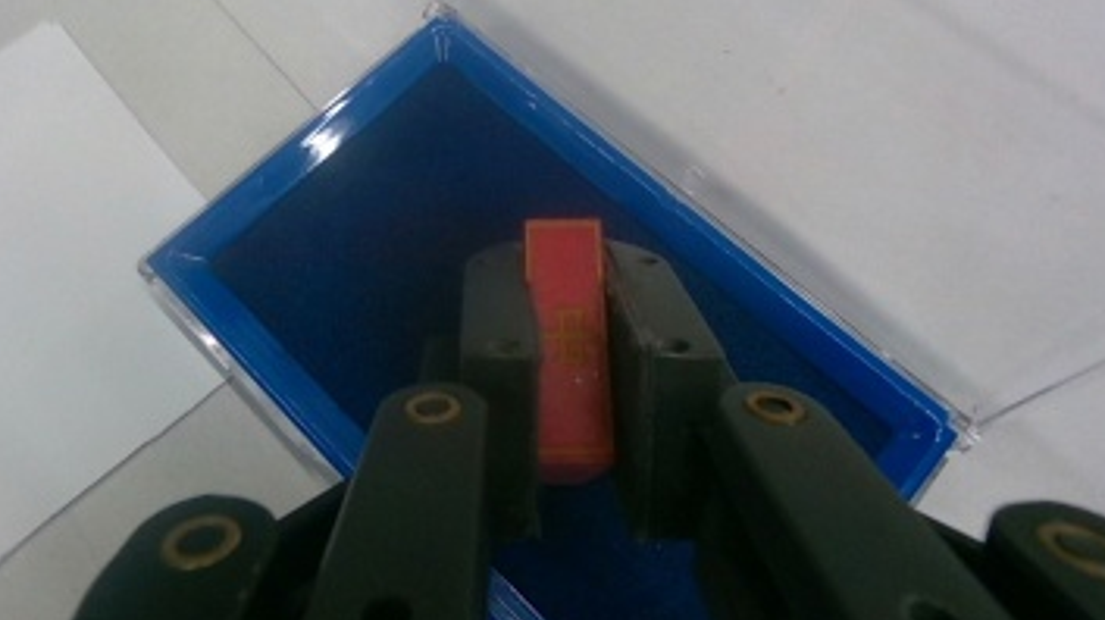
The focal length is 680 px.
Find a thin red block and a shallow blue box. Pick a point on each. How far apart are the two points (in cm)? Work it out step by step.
Thin red block: at (568, 342), depth ≈ 9.2 cm
Shallow blue box: at (355, 248), depth ≈ 13.4 cm
Difference in the image plane ≈ 4.0 cm
Depth difference = 13.4 − 9.2 = 4.2 cm
Total distance = √(difference in the image plane² + depth difference²) = √(4.0² + 4.2²) = 5.8 cm
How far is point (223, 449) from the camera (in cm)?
13.6
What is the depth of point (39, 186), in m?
0.157
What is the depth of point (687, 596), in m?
0.113
